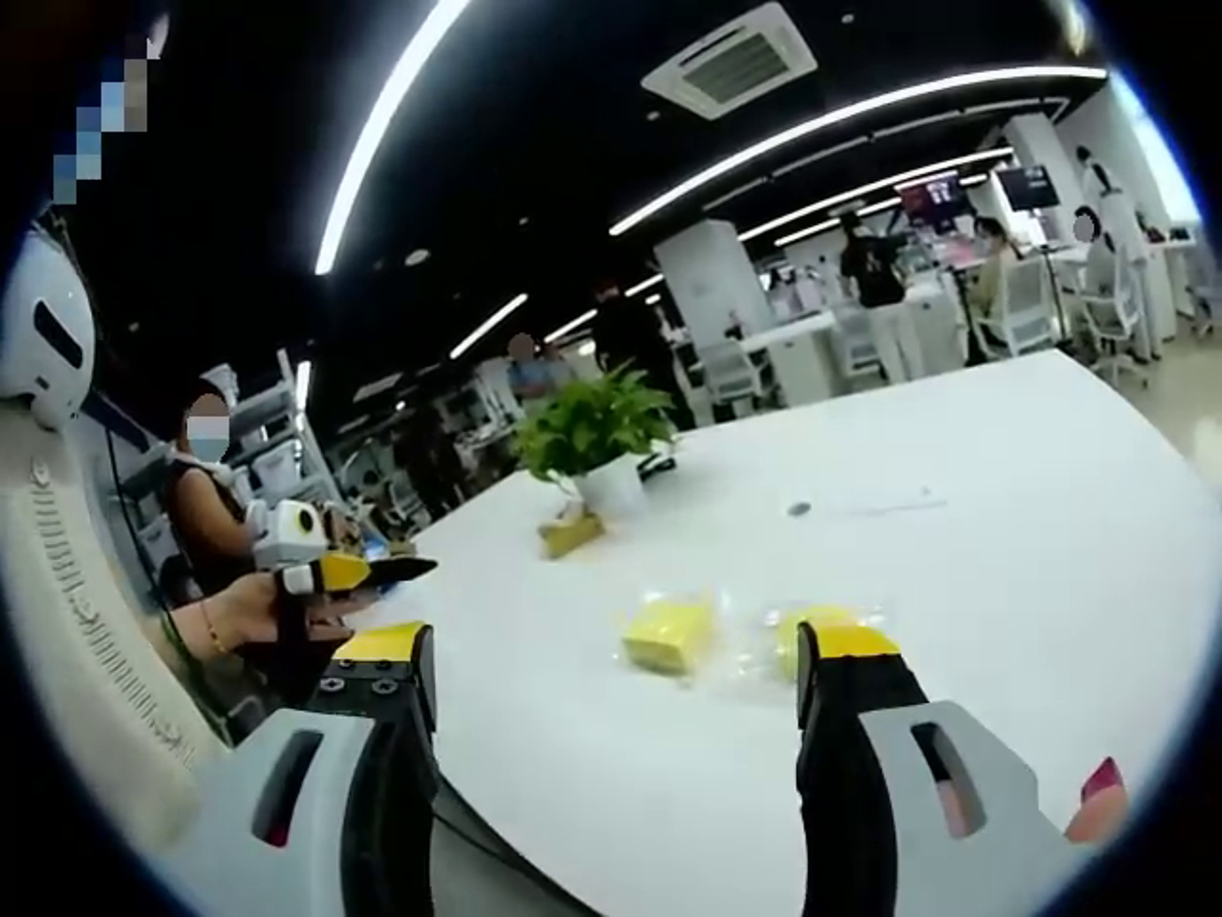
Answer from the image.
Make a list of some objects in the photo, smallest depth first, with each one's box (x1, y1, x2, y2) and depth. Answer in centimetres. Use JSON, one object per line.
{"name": "yellow block", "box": [777, 606, 899, 680], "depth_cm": 32.8}
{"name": "yellow block", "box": [624, 600, 714, 674], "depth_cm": 40.0}
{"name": "green potted plant", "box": [516, 369, 672, 516], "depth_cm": 80.1}
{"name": "white office chair", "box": [832, 302, 882, 380], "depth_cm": 266.6}
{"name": "white office chair", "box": [697, 338, 766, 416], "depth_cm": 348.0}

